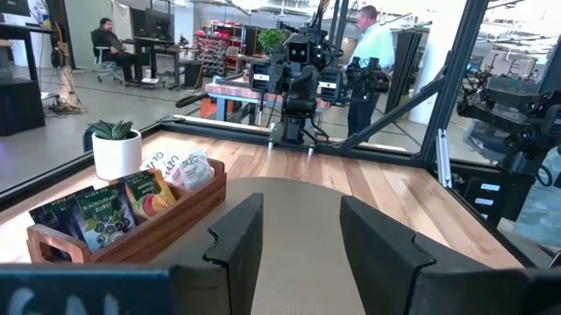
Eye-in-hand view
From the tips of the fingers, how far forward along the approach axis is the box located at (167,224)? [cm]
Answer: roughly 19.6 centimetres
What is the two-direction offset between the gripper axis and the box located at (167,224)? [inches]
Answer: left by 5.8 inches / down by 5.2 inches
